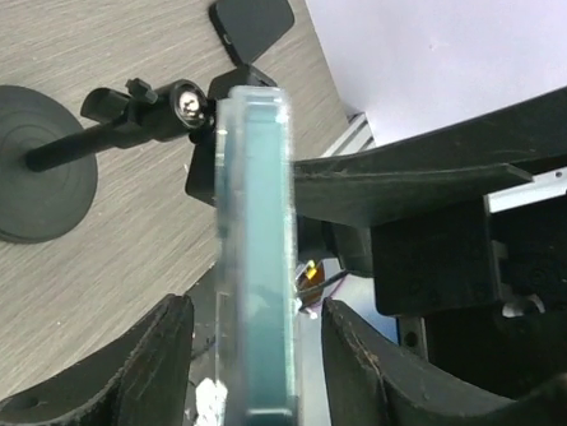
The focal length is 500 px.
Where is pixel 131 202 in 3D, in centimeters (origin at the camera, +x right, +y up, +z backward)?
(-13.1, 0.9, -43.0)

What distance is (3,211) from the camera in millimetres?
325

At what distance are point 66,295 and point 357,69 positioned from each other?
58.0cm

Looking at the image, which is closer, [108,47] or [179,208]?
[108,47]

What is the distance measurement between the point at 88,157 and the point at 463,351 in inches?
12.30

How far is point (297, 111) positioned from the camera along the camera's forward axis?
0.67 m

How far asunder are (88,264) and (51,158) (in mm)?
98

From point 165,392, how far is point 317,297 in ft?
1.83

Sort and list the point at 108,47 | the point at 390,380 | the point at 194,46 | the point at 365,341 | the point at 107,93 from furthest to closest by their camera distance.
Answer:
the point at 194,46 > the point at 108,47 > the point at 107,93 > the point at 365,341 > the point at 390,380

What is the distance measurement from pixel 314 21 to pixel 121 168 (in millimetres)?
463

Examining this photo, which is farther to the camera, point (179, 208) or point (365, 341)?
point (179, 208)

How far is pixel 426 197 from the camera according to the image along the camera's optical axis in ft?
0.56

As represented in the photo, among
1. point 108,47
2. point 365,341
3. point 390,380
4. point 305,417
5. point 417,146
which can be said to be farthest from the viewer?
point 305,417

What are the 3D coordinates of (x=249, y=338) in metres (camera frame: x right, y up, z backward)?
(-0.005, -0.019, -0.076)

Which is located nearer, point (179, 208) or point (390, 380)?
point (390, 380)

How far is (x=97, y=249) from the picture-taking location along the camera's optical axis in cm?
39.6

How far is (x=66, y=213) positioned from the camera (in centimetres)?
36.3

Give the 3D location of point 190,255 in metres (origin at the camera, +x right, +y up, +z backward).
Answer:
(-0.090, -0.041, -0.478)

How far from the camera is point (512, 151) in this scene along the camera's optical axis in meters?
0.15

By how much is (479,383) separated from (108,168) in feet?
1.12

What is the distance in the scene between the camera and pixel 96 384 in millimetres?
77

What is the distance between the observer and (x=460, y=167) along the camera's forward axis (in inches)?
6.07

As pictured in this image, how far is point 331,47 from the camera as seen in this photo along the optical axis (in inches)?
31.01
